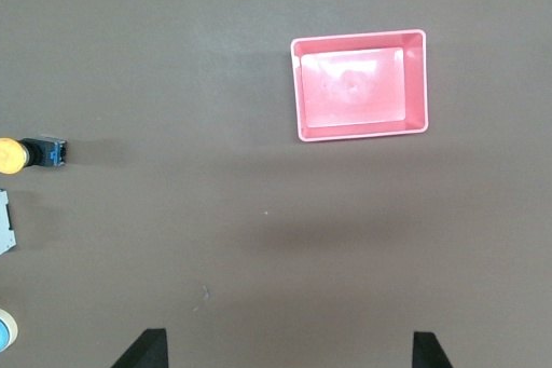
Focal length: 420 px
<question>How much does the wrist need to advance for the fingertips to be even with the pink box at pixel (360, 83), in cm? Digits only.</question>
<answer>37</answer>
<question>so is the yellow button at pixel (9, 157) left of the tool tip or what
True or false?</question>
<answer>True</answer>
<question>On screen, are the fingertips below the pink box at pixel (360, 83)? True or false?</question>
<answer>True</answer>
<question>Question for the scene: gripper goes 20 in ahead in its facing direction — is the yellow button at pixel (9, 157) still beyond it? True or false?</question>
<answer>False</answer>
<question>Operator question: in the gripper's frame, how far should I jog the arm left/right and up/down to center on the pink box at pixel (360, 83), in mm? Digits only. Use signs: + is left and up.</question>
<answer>-62, 150</answer>
